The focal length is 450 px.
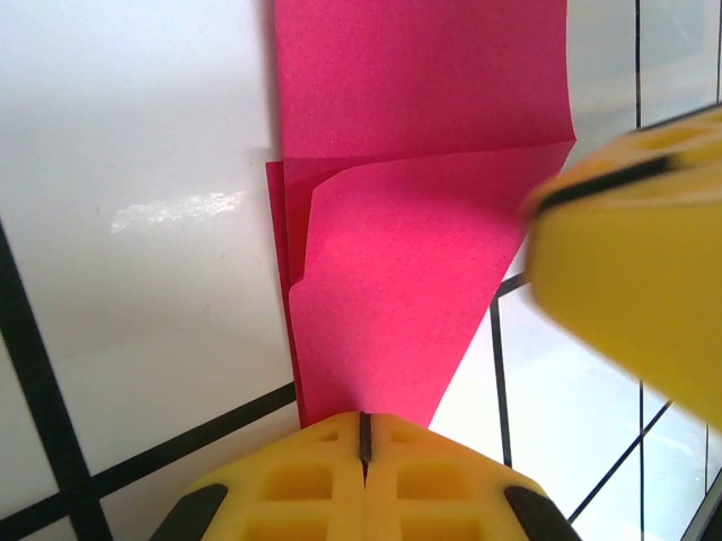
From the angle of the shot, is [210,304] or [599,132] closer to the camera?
[210,304]

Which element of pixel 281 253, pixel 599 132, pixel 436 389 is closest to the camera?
pixel 281 253

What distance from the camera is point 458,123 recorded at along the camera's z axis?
105 millimetres

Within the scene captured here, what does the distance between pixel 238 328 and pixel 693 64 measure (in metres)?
0.234

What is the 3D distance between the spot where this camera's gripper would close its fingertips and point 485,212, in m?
0.062

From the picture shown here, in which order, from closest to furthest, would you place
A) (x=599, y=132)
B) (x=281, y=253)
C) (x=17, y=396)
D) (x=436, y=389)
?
(x=17, y=396) → (x=281, y=253) → (x=436, y=389) → (x=599, y=132)

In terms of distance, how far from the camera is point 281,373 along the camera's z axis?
0.083m

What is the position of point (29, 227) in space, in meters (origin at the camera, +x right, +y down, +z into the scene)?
(-0.043, -0.006, 0.058)

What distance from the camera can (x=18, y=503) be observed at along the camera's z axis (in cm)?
6.0

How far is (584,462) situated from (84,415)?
17.2 cm

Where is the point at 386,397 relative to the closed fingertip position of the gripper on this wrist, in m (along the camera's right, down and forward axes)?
(0.005, -0.007, 0.005)

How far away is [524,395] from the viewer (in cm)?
13.7

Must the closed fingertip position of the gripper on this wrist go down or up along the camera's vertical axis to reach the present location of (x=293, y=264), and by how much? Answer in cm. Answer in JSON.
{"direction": "up", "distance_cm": 3.6}

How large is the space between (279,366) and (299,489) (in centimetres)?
2.1

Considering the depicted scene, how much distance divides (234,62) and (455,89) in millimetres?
53

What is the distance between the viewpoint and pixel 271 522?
2.34 inches

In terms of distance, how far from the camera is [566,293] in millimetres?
62

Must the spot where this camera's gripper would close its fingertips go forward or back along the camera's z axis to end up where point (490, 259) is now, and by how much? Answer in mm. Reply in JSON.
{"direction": "forward", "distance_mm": 23}

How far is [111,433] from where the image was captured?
0.217ft

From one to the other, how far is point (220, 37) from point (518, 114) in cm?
8.1

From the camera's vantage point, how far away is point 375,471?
0.223ft

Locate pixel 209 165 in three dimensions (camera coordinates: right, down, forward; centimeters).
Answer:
(-2.4, -1.7, 7.1)

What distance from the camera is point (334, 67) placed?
0.083 metres

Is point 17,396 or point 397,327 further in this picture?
point 397,327

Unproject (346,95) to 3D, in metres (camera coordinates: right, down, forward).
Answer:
(-0.002, -0.034, 0.085)

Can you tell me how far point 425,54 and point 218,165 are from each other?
0.054 metres

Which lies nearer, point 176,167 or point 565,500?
point 176,167
